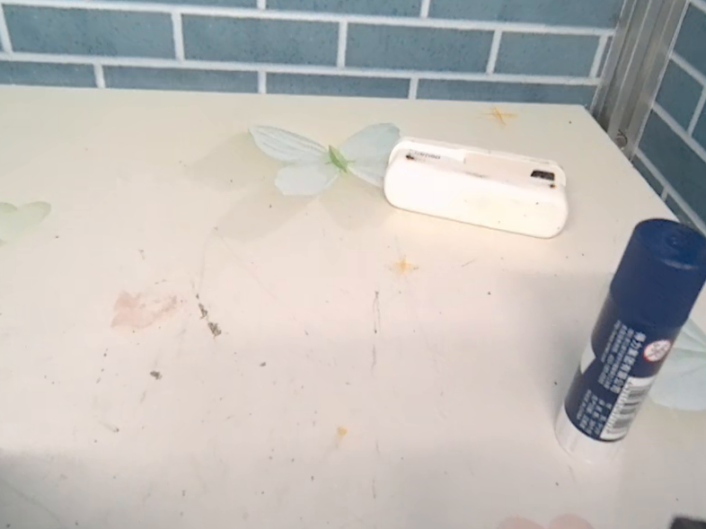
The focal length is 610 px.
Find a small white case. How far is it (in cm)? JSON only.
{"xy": [474, 198], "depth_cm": 34.1}
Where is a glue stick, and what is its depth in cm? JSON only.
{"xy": [627, 337], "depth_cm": 20.5}
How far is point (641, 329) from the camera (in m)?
0.20
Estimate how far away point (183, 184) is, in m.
0.36
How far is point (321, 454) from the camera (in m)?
0.23
